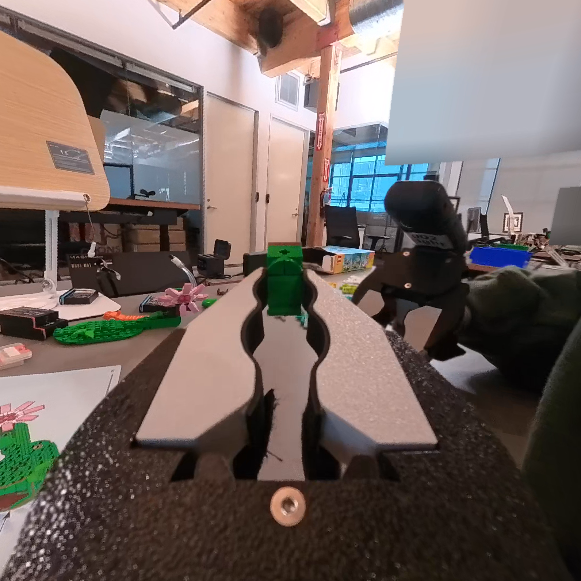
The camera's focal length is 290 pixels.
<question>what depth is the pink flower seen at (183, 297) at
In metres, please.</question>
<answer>0.38 m</answer>
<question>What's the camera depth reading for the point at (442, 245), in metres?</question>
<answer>0.28 m</answer>
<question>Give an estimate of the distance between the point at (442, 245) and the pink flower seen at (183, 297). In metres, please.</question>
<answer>0.30 m</answer>
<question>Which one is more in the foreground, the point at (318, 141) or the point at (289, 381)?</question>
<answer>The point at (289, 381)</answer>
